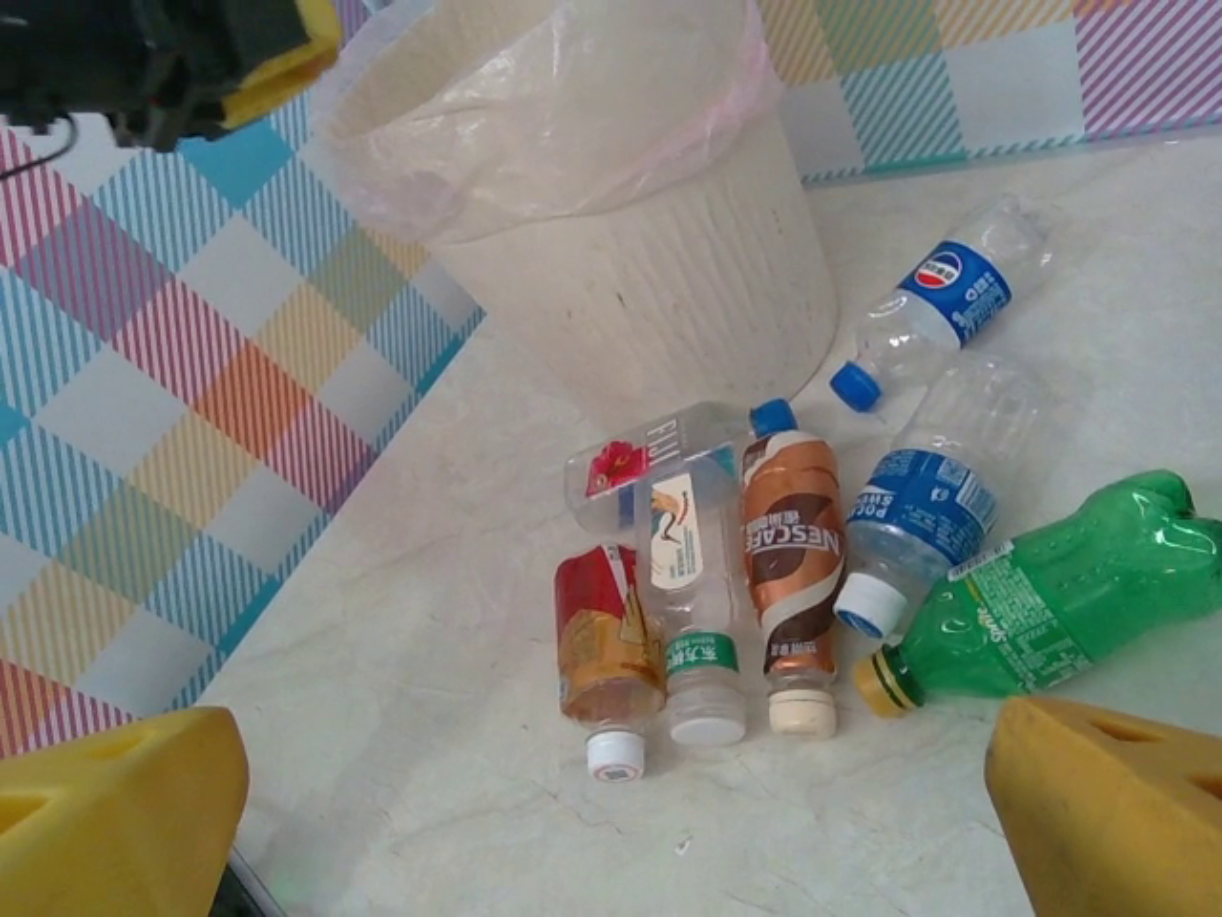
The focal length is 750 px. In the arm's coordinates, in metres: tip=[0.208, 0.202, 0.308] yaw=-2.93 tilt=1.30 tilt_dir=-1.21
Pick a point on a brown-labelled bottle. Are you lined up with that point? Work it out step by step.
Brown-labelled bottle: pixel (793, 564)
Going straight down, the gripper lands: below the picture
Gap right in the picture ≈ -0.023 m
Gap up in the picture ≈ 0.200 m
Picture right, in the arm's axes = (cos(yaw), sin(yaw)) = (cos(-2.93), sin(-2.93)) = (-0.978, -0.210)
Picture up, in the arm's axes = (-sin(yaw), cos(yaw)) = (0.210, -0.978)
Move = gap right × picture right + gap up × picture up = -0.023 × (-0.978, -0.210) + 0.200 × (0.210, -0.978) = (0.064, -0.191) m
Target = tip + move = (0.208, 0.202) + (0.064, -0.191) = (0.272, 0.011) m
Length of the move = √(0.064² + (-0.191)²) = 0.201 m
Lined up (within 0.02 m)? 0.201 ≥ 0.02, so no
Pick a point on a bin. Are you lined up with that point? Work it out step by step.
Bin: pixel (631, 268)
Going straight down, the gripper lands: below the picture
Gap right in the picture ≈ -0.050 m
Gap up in the picture ≈ 0.341 m
Picture right, in the arm's axes = (cos(yaw), sin(yaw)) = (cos(-2.93), sin(-2.93)) = (-0.978, -0.210)
Picture up, in the arm's axes = (-sin(yaw), cos(yaw)) = (0.210, -0.978)
Move = gap right × picture right + gap up × picture up = -0.050 × (-0.978, -0.210) + 0.341 × (0.210, -0.978) = (0.121, -0.323) m
Target = tip + move = (0.208, 0.202) + (0.121, -0.323) = (0.329, -0.121) m
Length of the move = √(0.121² + (-0.323)²) = 0.345 m
Lined up (within 0.02 m)? 0.345 ≥ 0.02, so no
